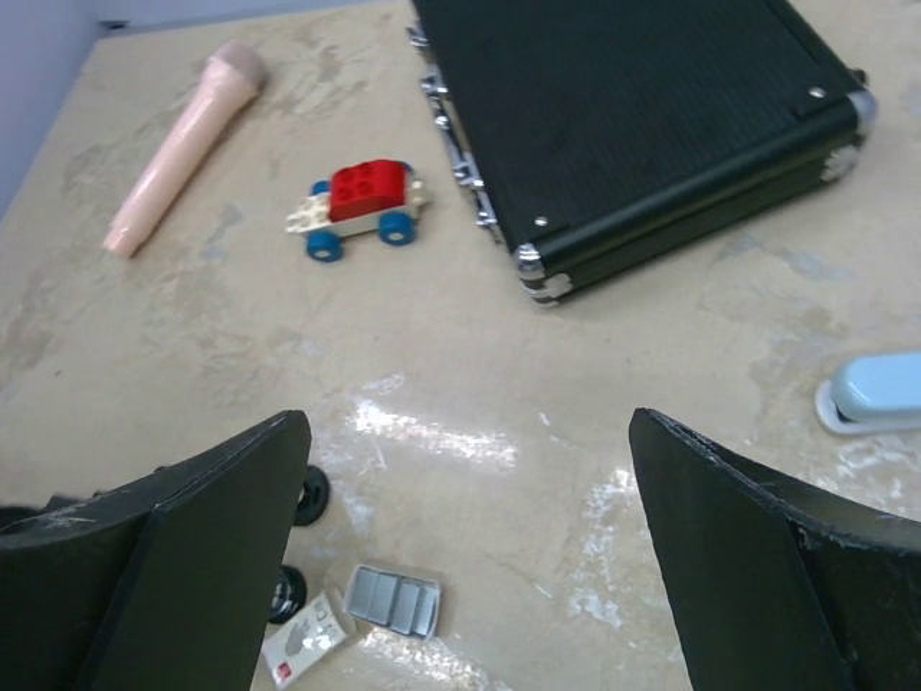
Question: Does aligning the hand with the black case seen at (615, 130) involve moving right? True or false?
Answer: True.

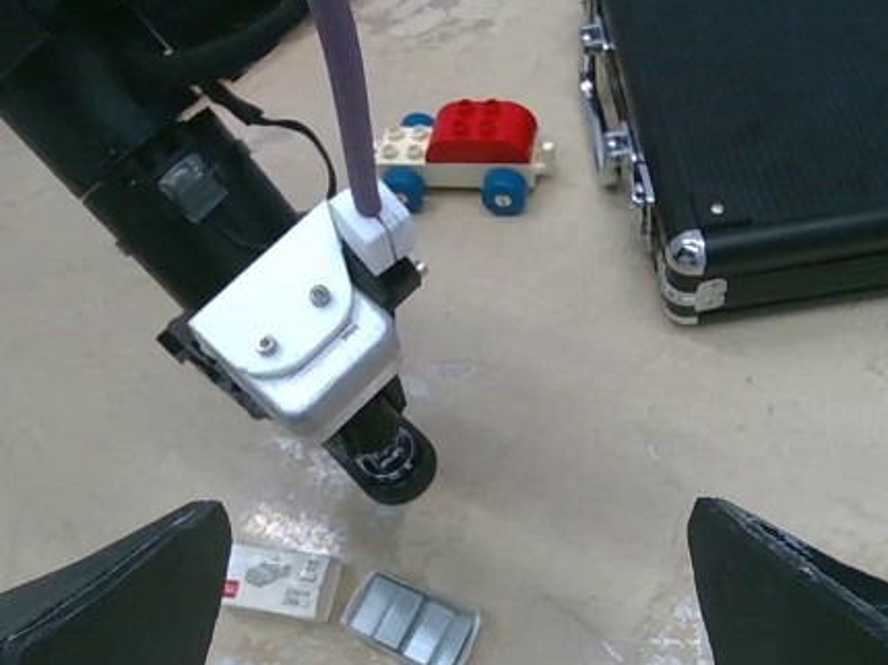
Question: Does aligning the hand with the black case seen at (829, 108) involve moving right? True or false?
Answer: True.

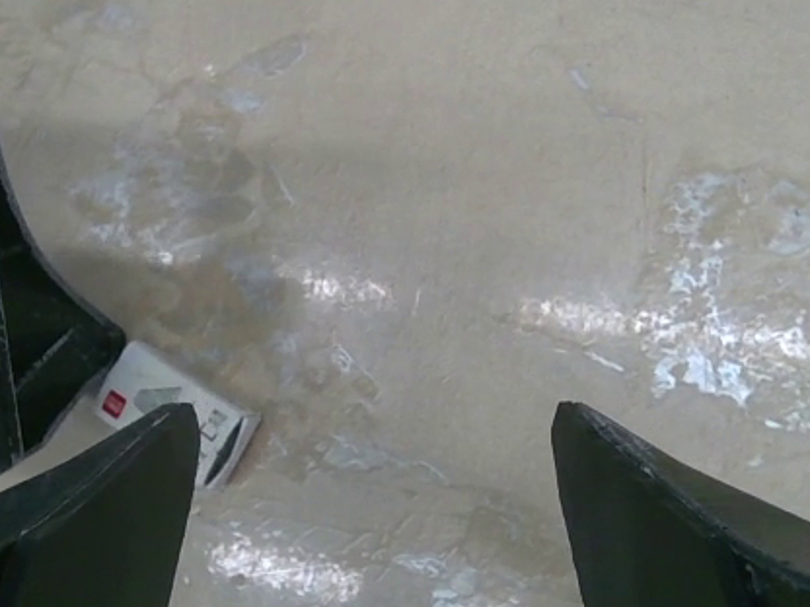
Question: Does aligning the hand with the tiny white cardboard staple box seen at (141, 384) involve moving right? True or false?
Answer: False.

